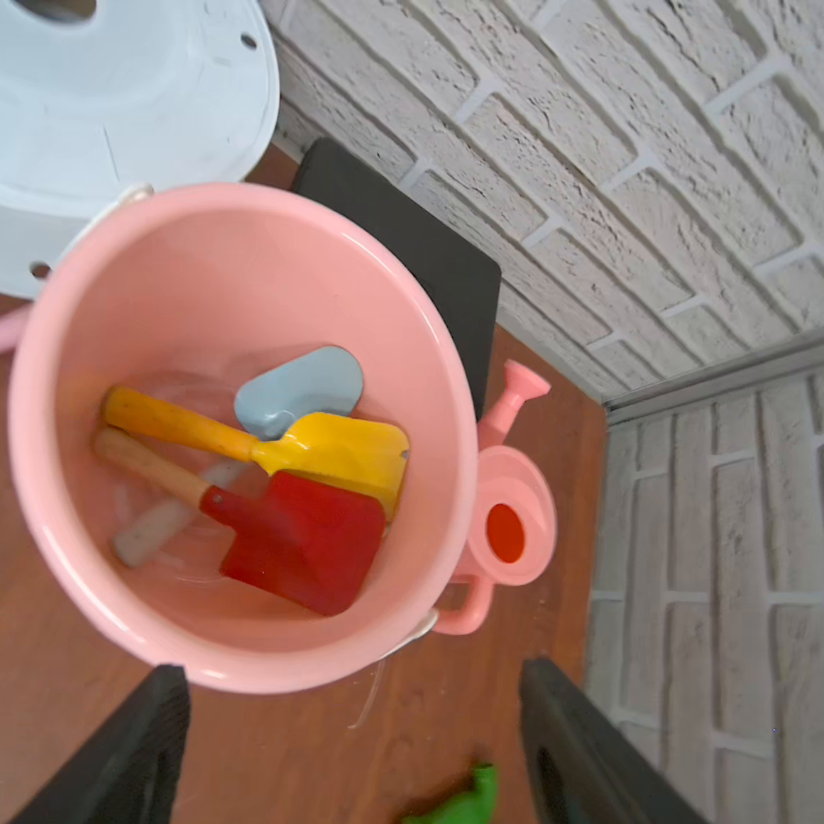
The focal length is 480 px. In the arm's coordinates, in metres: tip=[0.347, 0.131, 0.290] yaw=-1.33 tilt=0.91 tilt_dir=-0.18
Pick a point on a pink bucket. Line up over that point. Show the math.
Pink bucket: at (213, 295)
Going straight down, the gripper lands at: (228, 647)
Offset right in the image ≈ -0.011 m
Offset up in the image ≈ 0.176 m
Image right, in the arm's axes = (cos(yaw), sin(yaw)) = (cos(-1.33), sin(-1.33)) = (0.238, -0.971)
Image up, in the arm's axes = (-sin(yaw), cos(yaw)) = (0.971, 0.238)
Move = offset right × image right + offset up × image up = -0.011 × (0.238, -0.971) + 0.176 × (0.971, 0.238) = (0.168, 0.053) m
New position = tip + move = (0.347, 0.131) + (0.168, 0.053) = (0.515, 0.184) m
Distance to move = √(0.168² + 0.053²) = 0.176 m
Already lined up (within 0.02 m)? 0.176 ≥ 0.02, so no
